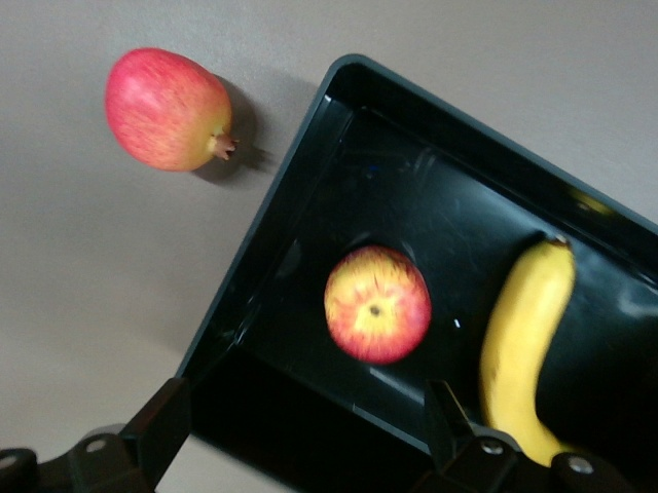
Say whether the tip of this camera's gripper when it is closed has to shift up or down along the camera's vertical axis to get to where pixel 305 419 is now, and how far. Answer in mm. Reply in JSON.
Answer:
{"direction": "down", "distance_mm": 70}

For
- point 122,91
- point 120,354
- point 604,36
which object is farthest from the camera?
point 120,354

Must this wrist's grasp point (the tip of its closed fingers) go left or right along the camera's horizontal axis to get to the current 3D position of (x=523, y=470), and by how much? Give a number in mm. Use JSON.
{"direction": "right", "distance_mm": 59}

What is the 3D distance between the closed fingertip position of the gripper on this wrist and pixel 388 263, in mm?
113

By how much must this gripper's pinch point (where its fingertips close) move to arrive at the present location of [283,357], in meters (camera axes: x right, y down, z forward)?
(-0.032, 0.030, 0.177)

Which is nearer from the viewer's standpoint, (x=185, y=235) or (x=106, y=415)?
(x=185, y=235)

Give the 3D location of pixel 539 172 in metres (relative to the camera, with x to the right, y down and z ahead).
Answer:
(0.106, -0.040, 0.202)

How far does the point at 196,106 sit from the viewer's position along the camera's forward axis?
0.787 feet

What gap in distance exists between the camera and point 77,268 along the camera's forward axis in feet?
1.129

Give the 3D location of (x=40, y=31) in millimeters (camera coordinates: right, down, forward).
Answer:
(-221, -167, 301)

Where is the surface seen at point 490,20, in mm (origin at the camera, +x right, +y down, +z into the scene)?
(106, -155, 264)

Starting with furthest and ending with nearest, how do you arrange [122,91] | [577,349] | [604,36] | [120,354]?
1. [120,354]
2. [577,349]
3. [604,36]
4. [122,91]

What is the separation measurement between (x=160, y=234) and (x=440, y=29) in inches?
10.31

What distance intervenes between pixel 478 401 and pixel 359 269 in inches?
6.74

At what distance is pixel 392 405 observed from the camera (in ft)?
1.112

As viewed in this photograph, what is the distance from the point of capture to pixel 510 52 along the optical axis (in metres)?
0.267

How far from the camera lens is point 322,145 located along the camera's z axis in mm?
274

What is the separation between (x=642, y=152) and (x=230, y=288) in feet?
0.949

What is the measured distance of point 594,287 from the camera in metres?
0.296

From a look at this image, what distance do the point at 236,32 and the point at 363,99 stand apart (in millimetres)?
107

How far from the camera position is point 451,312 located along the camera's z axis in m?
0.312

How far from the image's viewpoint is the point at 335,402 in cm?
34.3

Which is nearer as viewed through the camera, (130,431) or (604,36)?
(130,431)

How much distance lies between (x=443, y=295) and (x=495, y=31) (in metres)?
0.189

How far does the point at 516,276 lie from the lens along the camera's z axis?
10.90 inches

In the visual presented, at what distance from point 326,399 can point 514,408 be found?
0.487ft

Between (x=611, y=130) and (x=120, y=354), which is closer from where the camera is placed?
(x=611, y=130)
